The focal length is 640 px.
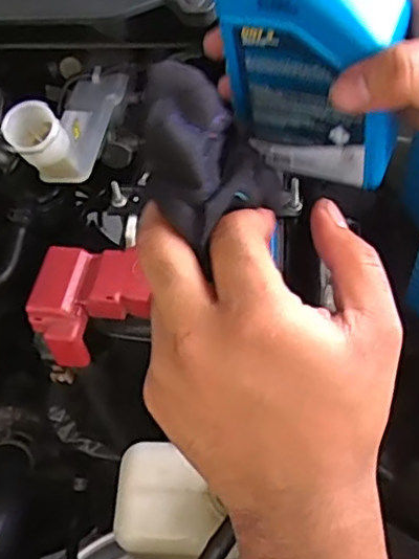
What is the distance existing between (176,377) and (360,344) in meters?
0.070

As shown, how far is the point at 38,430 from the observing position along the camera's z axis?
1.984 ft

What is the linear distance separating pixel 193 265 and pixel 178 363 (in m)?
0.037

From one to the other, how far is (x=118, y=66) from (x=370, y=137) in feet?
1.432

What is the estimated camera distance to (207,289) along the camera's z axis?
23.9cm

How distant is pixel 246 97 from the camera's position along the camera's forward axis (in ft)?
0.953

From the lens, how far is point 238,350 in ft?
0.735

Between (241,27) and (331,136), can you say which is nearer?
(241,27)

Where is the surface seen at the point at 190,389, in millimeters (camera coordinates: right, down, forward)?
(-7, 40, 238)

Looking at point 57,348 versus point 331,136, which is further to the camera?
point 57,348

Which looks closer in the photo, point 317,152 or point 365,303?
point 365,303

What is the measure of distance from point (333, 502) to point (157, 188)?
13.5 cm

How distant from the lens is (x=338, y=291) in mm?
256

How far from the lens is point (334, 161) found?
30.1 cm

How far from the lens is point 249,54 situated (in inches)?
10.57

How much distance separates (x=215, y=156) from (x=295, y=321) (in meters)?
0.072

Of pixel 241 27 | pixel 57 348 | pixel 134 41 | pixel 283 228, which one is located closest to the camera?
pixel 241 27

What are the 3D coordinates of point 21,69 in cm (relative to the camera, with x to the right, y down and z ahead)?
(-22.7, -25.4, 75.8)

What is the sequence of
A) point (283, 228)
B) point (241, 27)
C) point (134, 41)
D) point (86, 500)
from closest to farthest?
point (241, 27) < point (283, 228) < point (134, 41) < point (86, 500)

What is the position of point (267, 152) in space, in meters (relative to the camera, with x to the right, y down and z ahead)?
(0.029, -0.064, 0.319)

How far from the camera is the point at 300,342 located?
223 mm

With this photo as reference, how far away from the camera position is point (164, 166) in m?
0.239

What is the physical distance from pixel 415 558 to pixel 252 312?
0.185m
